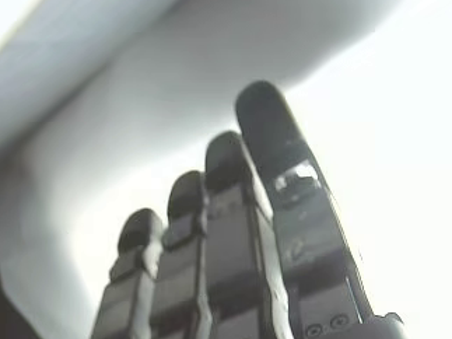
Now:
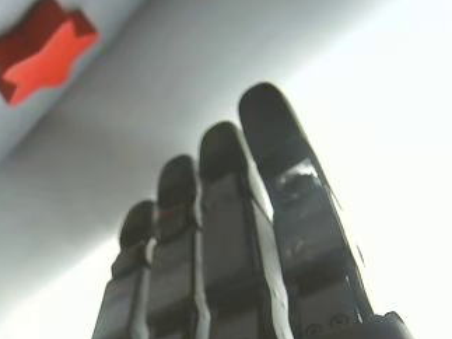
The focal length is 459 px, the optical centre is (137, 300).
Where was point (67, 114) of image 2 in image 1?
out of view
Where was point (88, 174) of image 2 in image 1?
[247, 36]
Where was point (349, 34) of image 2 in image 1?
out of view
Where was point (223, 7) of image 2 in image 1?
out of view
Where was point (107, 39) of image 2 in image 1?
out of view
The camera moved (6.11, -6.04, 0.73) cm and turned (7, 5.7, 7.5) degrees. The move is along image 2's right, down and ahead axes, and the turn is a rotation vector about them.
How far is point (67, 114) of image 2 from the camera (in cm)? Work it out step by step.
Same point in image 1: out of view, so can't triangulate
Depth by eye ≈ 34.6 cm
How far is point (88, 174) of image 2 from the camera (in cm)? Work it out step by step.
Same point in image 1: (247, 36)
Lens distortion: small
With the camera's turn undone = (247, 36) rotated by (-7, -5.7, -7.5) degrees = (166, 101)
Shift in x = 166 - 88 = 78 px
Pixels from centre = 166 - 137 = 29 px
Depth = (focal length · move right - pixels from centre · move ahead) / shift = (459 · 6.11 - 29 · 0.73) / 78 = (2804.49 - 21.17) / 78 = 2783.32 / 78 = 35.7 cm
